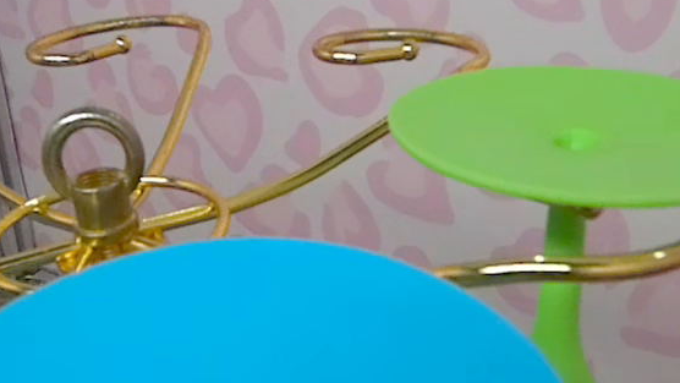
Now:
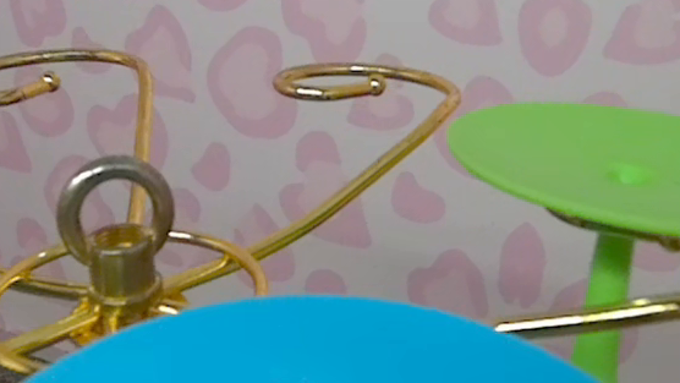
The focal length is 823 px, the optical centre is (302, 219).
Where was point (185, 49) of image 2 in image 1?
[278, 30]
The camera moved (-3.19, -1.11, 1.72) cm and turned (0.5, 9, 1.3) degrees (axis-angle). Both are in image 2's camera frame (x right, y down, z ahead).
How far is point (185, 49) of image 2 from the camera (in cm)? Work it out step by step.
Match in image 1: (278, 30)
Lens distortion: small, but non-square pixels can throw off triangulation
Depth by eye ≈ 57.6 cm
